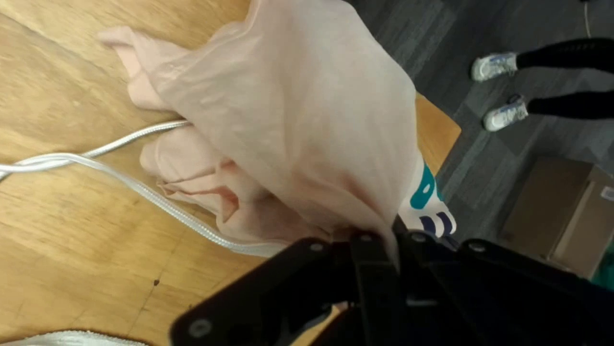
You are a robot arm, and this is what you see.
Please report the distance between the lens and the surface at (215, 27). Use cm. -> about 30.7 centimetres
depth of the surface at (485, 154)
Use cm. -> about 179.0 centimetres
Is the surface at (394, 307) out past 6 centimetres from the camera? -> yes
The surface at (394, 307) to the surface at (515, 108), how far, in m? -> about 1.892 metres
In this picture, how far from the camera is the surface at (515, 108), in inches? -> about 65.9 inches
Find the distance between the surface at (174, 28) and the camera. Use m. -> about 0.297 metres
